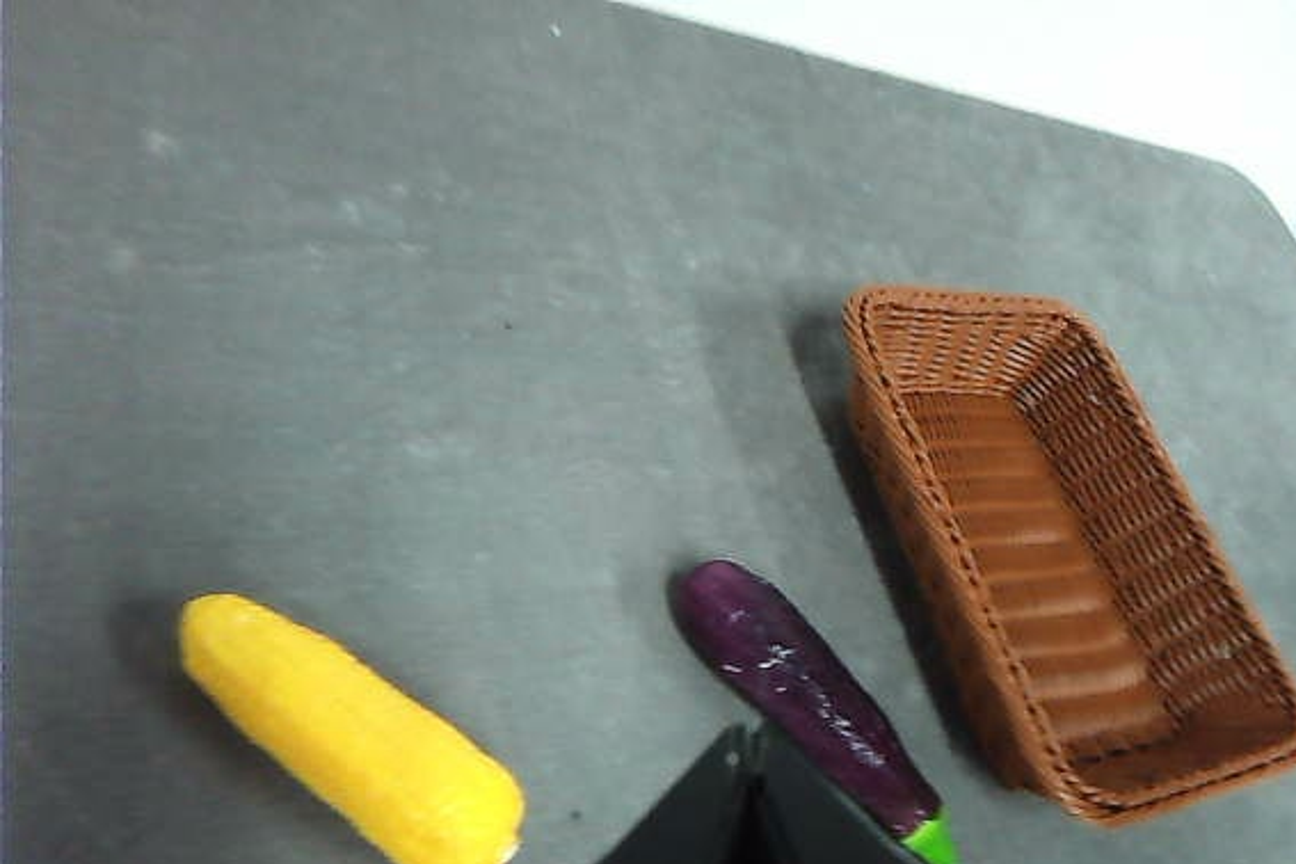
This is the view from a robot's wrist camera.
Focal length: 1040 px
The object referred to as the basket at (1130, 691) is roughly twenty-nine centimetres long.
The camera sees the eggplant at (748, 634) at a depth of forty-three centimetres.
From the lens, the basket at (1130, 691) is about fifty-six centimetres away.
